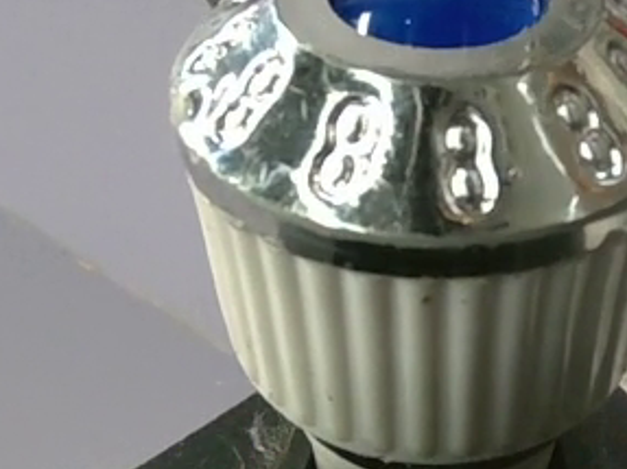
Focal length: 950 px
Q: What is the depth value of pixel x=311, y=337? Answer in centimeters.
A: 6.4
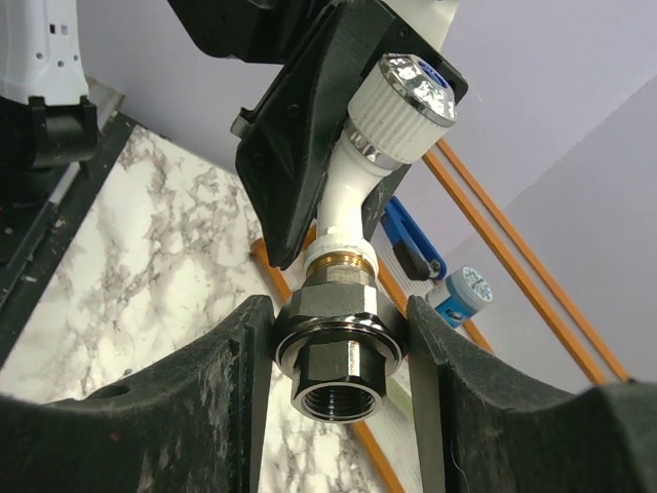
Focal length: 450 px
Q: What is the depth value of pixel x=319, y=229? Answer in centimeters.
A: 17.0
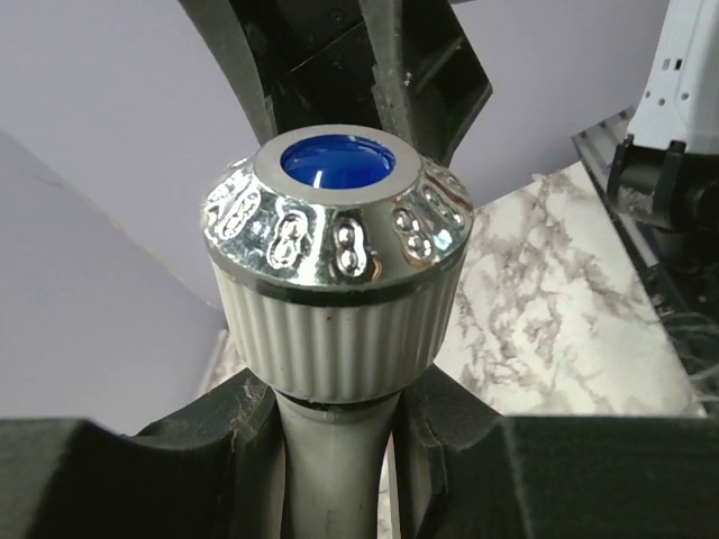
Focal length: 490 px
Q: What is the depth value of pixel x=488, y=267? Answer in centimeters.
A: 66.2
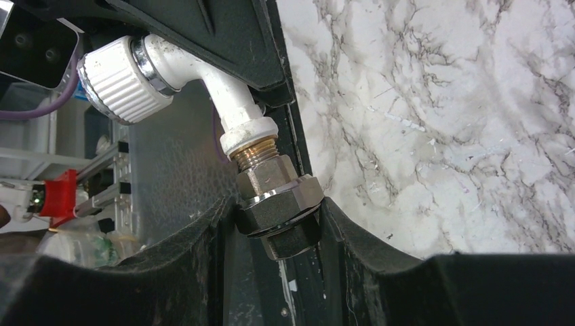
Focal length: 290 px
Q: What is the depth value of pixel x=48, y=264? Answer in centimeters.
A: 3.4
